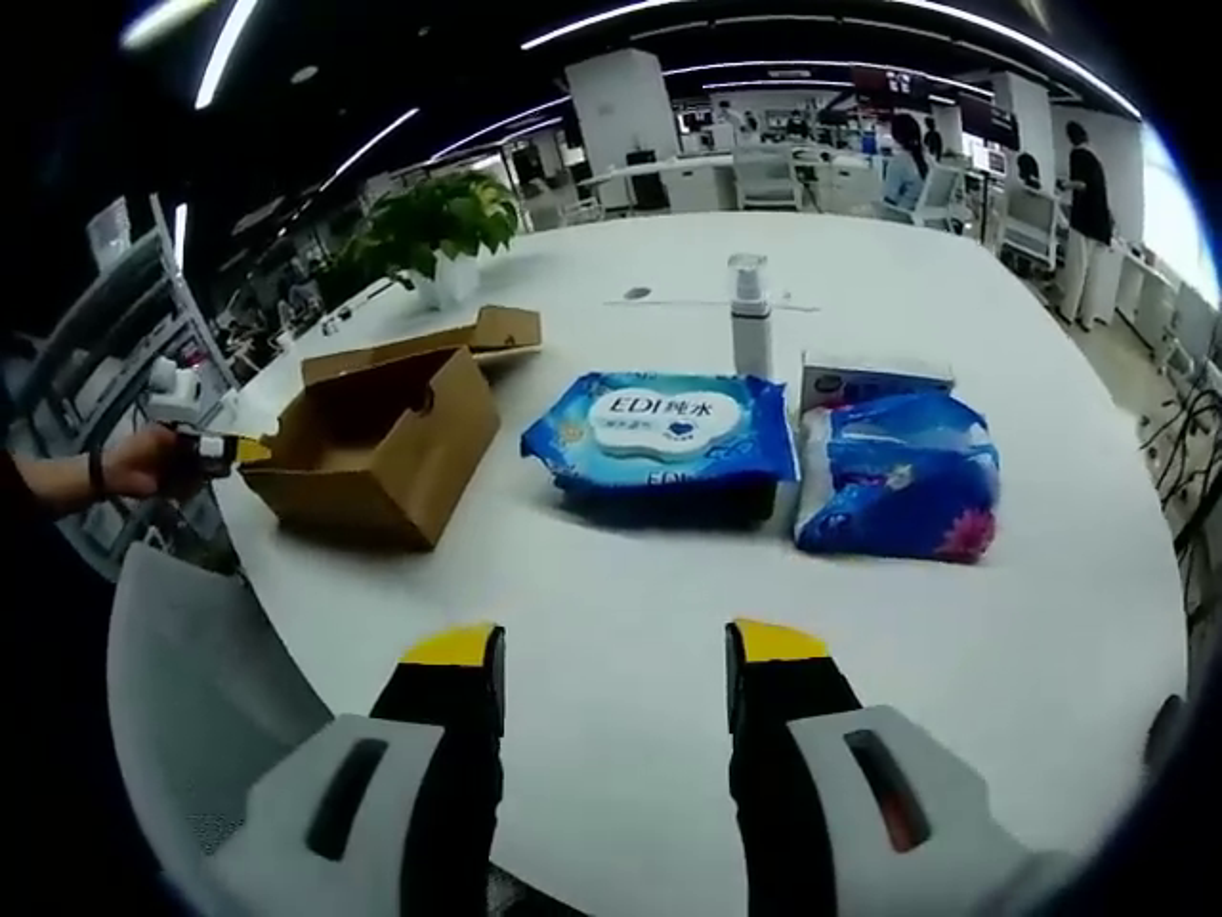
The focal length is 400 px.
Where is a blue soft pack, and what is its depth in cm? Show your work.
Location: (625, 430)
Endpoints: (526, 433), (789, 433)
Apparent span = 789 − 526 = 263 px
True span ≈ 17.7 cm
Depth = focal length × true span / apparent span = 400 × 17.7 / 263 = 26.9 cm
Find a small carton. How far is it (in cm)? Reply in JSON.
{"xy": [384, 495], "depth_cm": 25.0}
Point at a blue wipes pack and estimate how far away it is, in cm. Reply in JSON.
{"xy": [902, 472], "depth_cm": 18.0}
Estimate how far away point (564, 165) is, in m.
4.700
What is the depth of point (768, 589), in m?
0.211
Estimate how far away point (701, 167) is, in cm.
243.4
